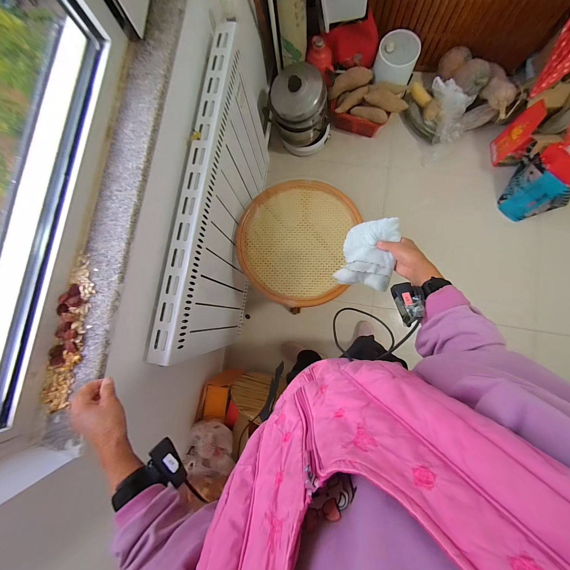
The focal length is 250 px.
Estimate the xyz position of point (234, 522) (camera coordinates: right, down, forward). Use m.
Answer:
(-0.041, 0.191, 0.205)

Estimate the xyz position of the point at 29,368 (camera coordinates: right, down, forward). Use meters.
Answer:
(-0.481, 0.157, 0.479)

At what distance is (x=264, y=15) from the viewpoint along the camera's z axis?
1064 mm

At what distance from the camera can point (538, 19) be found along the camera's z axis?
46.98 inches

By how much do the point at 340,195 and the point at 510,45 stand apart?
1370mm

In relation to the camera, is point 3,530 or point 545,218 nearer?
point 3,530

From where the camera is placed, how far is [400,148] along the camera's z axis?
1440 mm

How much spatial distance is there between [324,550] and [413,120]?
1745 millimetres

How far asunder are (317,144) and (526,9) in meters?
1.063

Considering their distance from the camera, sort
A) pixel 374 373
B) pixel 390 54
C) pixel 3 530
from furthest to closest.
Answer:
pixel 390 54, pixel 3 530, pixel 374 373

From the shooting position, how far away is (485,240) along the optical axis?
4.711 feet

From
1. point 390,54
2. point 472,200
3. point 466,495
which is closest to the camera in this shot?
point 466,495

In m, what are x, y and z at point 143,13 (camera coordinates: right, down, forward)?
(-0.320, -0.613, 0.575)

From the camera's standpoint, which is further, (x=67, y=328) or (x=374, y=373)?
(x=67, y=328)

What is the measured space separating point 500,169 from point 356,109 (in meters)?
0.832

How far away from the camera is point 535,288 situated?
1.326 metres

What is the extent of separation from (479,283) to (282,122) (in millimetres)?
1434

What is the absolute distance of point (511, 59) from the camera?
1365mm

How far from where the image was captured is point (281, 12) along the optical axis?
3.522 ft

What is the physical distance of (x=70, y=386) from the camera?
0.508m

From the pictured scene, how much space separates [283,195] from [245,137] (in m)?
0.247

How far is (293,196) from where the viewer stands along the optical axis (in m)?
0.943

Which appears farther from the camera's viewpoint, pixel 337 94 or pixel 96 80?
pixel 337 94
